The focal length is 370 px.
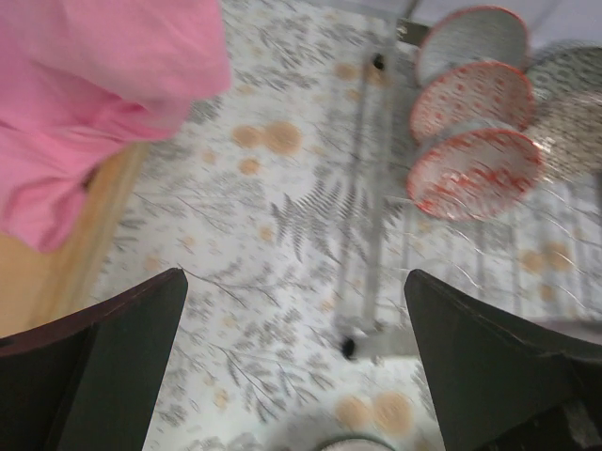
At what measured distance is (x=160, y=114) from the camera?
0.935 ft

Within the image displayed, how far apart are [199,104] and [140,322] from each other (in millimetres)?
368

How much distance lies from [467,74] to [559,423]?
13.85 inches

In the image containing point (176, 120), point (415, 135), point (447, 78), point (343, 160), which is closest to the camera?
point (176, 120)

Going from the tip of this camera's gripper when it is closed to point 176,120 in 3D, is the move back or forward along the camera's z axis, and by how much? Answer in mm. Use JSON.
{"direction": "forward", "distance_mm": 155}

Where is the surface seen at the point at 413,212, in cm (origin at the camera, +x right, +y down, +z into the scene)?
(12.9, -2.1, 42.9)

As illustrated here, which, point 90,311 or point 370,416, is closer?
point 90,311

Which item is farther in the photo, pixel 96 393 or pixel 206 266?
pixel 206 266

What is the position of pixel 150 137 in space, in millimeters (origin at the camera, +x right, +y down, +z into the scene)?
(-131, -80, 313)

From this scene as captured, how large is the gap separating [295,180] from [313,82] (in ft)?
0.48

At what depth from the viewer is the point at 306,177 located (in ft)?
1.37

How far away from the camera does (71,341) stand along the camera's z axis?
77 mm

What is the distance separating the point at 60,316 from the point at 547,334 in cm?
33.1

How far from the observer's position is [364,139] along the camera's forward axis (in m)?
0.45

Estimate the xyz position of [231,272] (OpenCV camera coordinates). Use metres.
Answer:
(-0.071, 0.042, 0.363)

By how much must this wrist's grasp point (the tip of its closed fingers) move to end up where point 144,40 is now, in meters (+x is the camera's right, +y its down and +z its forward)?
(-0.065, -0.101, 0.007)

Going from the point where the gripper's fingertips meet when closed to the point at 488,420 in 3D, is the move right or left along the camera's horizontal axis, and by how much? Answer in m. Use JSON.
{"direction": "right", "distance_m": 0.048}

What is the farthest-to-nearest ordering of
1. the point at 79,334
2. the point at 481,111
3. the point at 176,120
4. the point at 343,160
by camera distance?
the point at 343,160 > the point at 481,111 > the point at 176,120 > the point at 79,334

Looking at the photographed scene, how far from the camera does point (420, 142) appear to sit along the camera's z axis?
0.40m

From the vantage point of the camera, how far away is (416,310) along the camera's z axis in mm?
138

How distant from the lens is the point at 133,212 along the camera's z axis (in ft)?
1.20

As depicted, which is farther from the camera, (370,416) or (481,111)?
(481,111)

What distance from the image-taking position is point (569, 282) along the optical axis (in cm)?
43.9

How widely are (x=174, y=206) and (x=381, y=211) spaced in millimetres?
227

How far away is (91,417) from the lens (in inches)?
3.29

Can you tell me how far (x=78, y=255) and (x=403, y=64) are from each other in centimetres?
46.4

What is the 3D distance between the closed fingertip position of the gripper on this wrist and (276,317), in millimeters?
219
